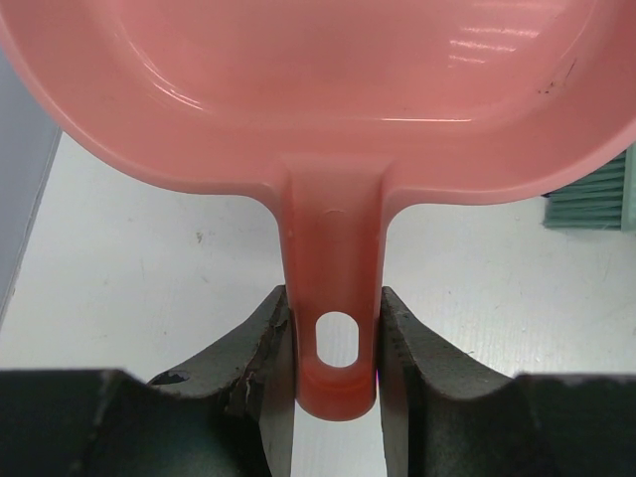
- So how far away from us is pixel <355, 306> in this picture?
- 4.9 inches
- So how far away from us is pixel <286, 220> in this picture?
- 4.5 inches
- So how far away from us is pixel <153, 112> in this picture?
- 4.8 inches
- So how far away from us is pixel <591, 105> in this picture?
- 4.1 inches
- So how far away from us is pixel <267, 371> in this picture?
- 3.1 inches
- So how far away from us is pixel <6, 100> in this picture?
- 18.1 inches
